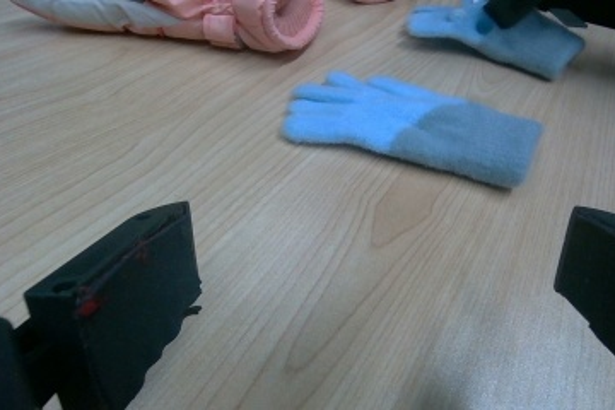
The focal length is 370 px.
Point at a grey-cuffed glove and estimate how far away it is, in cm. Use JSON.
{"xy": [415, 128], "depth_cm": 19.1}
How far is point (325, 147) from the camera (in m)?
0.196
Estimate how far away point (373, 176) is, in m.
0.182
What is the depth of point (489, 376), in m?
0.119
